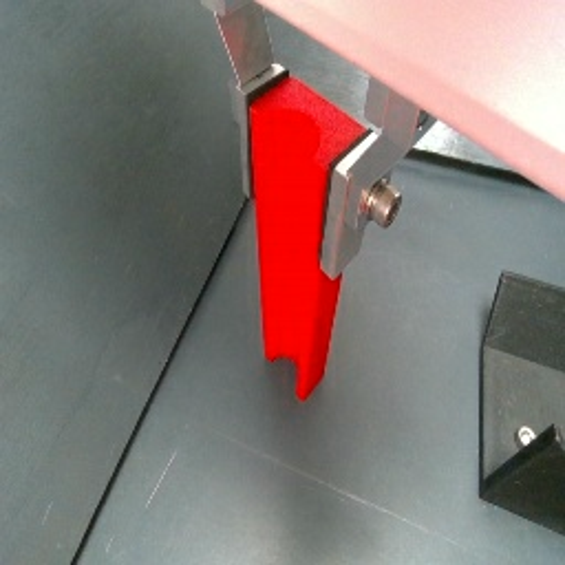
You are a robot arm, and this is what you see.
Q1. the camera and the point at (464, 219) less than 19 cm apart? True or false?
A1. false

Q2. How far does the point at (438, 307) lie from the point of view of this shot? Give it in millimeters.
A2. 263 mm

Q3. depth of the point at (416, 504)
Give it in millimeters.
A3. 202 mm

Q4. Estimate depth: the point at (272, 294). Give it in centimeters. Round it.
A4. 21 cm

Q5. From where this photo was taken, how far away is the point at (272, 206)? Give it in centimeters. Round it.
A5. 17 cm

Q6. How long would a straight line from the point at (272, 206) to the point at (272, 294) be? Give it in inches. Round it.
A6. 2 in

